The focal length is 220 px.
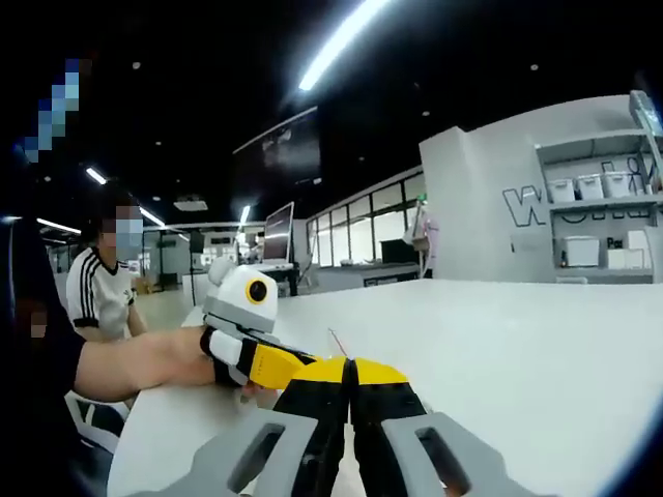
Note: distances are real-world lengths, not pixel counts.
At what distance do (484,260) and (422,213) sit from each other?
1.05 metres

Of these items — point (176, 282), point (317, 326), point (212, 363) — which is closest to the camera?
point (212, 363)

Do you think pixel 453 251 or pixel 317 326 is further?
pixel 453 251

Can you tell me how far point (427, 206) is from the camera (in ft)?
9.69

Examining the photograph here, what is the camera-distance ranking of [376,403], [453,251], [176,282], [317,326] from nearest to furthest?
[376,403]
[317,326]
[453,251]
[176,282]

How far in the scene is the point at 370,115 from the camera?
2361mm

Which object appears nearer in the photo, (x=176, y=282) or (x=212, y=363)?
(x=212, y=363)

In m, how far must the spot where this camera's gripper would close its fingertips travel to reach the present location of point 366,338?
0.27

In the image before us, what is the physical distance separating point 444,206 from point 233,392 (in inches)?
120.40

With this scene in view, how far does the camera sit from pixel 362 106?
2.18 meters

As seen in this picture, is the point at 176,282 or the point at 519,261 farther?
the point at 176,282

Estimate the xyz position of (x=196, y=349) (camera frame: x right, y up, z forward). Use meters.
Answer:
(-0.165, -0.102, 0.189)

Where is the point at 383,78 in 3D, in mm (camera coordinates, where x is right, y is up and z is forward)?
(414, 1883, 1705)

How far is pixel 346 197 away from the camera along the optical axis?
16.424 feet

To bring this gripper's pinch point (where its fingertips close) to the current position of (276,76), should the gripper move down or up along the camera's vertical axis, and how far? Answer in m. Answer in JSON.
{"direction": "up", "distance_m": 1.839}

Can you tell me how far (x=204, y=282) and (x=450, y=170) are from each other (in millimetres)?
4089

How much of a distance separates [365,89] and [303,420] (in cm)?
264.5

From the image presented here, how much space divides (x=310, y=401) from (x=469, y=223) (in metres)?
2.91

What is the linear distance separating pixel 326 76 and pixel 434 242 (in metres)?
2.47

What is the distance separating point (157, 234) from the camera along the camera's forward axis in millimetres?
4023

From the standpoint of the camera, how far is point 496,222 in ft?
7.06

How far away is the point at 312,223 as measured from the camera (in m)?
5.45

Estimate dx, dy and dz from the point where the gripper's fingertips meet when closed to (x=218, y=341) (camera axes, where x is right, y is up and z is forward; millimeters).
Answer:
(-108, -9, 13)

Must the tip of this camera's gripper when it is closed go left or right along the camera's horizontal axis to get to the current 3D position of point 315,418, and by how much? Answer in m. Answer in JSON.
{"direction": "left", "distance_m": 0.021}

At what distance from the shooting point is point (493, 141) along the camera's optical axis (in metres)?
2.01

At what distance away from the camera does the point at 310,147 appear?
2.475 feet

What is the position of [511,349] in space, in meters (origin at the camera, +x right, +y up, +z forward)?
(0.251, -0.138, 0.239)
